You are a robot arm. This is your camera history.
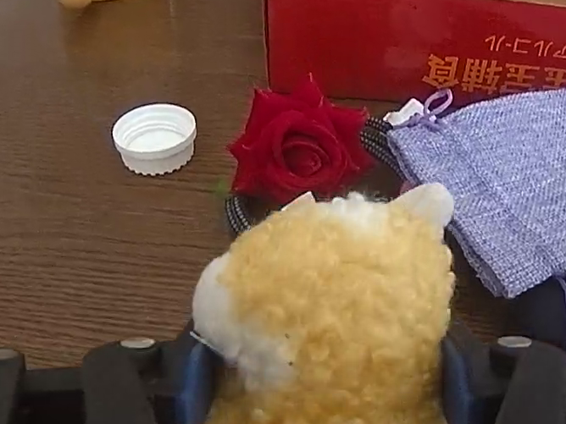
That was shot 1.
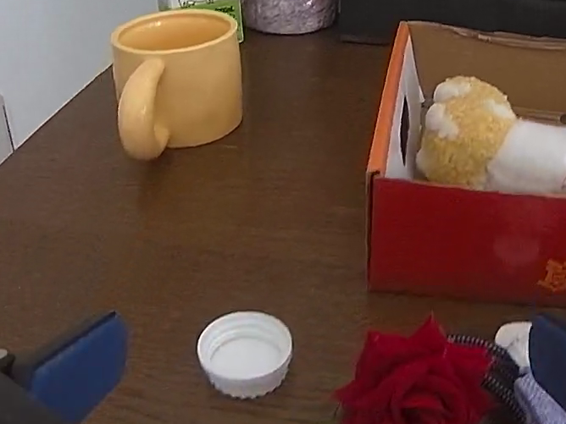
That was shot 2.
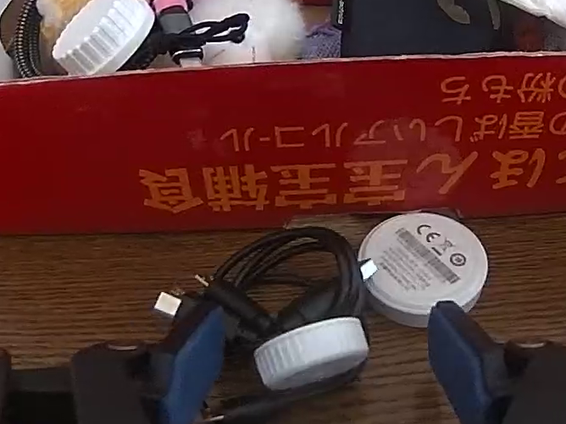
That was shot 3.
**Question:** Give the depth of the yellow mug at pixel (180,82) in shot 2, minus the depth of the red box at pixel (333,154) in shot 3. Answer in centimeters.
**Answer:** 23.2

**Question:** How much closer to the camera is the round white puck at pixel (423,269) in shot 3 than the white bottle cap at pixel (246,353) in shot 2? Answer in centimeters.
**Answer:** 7.2

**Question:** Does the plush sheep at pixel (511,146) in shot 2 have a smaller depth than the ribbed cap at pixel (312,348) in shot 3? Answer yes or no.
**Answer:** No

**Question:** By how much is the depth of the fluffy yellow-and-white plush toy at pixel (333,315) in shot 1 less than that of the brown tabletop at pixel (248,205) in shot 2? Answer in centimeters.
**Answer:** 28.1

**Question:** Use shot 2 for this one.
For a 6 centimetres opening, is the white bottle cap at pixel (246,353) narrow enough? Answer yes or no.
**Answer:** Yes

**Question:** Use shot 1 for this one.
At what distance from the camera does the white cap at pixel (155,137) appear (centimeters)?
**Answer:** 29.6

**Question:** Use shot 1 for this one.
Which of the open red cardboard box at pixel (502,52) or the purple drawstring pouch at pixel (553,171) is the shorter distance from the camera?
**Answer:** purple drawstring pouch

